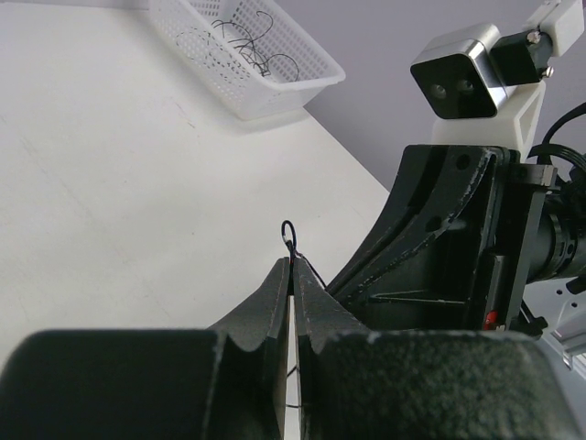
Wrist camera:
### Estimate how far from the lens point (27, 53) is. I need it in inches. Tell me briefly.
Along the camera's viewing axis, point (27, 53) is 18.5 in out.

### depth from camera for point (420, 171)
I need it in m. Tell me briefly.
Measured from the camera, point (420, 171) is 0.194 m away.

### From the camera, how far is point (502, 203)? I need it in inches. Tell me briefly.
Seen from the camera, point (502, 203) lies at a depth of 6.7 in.

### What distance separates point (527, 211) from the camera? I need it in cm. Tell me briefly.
The camera sees point (527, 211) at a depth of 16.4 cm.

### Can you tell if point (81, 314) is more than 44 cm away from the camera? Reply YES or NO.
NO

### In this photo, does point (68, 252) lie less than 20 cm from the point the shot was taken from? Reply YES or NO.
NO

